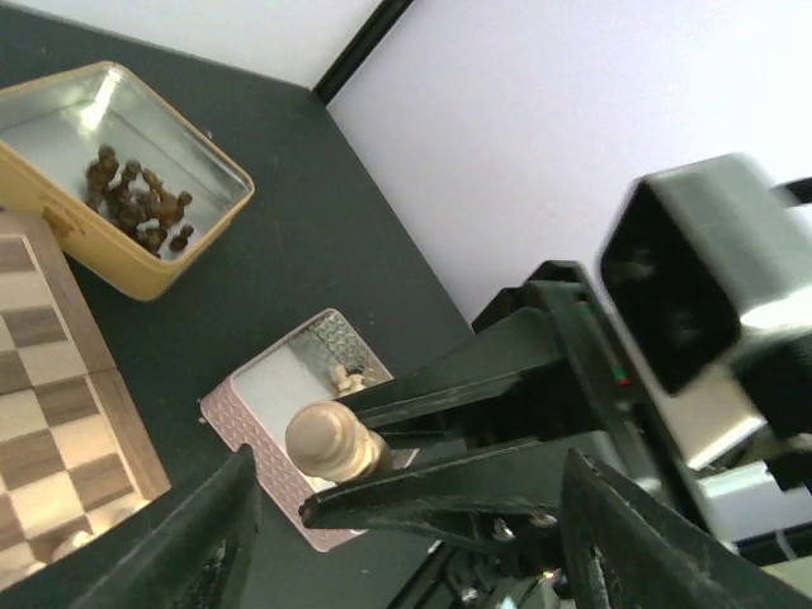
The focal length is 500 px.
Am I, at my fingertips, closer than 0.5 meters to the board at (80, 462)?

Yes.

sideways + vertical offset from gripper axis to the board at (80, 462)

0.213 meters left / 0.154 meters down.

